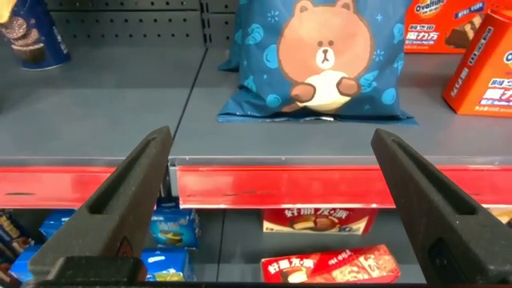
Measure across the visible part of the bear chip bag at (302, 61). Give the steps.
Actual span ≈ 15.8 cm
Edge pixels: (241, 61), (403, 61)
Span in pixels = 403 - 241 = 162 px
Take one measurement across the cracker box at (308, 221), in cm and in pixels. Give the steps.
Actual span ≈ 25.8 cm
Edge pixels: (263, 221), (374, 221)
Span in pixels = 374 - 263 = 111 px
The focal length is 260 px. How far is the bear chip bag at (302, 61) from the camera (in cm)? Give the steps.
Depth = focal length × actual span / span in pixels = 260 × 15.8 / 162 = 25.4 cm
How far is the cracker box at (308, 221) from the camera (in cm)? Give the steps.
Depth = focal length × actual span / span in pixels = 260 × 25.8 / 111 = 60.4 cm
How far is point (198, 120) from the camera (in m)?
0.288
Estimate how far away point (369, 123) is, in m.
0.280
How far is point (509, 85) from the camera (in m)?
0.266
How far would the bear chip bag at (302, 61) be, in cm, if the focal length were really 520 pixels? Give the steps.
Depth = focal length × actual span / span in pixels = 520 × 15.8 / 162 = 50.7 cm
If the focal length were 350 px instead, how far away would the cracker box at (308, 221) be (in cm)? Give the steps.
Depth = focal length × actual span / span in pixels = 350 × 25.8 / 111 = 81.4 cm
